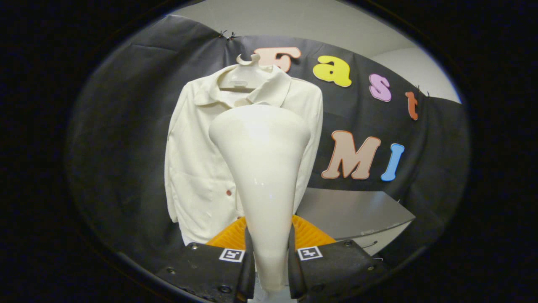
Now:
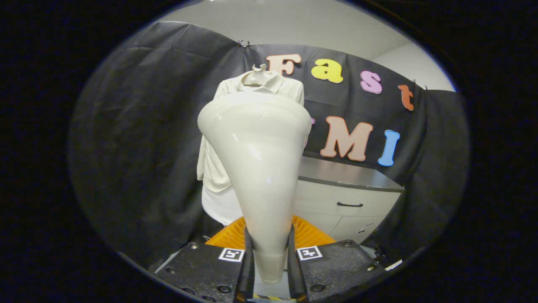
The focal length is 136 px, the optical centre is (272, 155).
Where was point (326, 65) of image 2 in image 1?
[331, 63]
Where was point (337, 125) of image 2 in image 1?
[344, 141]
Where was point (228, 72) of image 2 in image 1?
[201, 69]
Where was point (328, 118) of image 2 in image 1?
[334, 134]
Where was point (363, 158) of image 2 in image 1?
[367, 176]
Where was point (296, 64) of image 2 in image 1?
[293, 59]
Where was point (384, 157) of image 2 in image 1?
[387, 172]
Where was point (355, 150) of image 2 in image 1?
[360, 169]
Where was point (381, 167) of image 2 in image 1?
[382, 184]
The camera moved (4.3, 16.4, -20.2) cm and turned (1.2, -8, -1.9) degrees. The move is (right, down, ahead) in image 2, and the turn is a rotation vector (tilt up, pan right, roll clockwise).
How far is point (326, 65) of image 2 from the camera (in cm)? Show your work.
Match in image 1: (331, 63)
Lens distortion: too large to triangulate
Depth by eye ≈ 70.8 cm
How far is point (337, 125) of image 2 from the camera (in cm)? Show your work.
Match in image 1: (344, 141)
Lens distortion: too large to triangulate
Depth by eye ≈ 79.6 cm
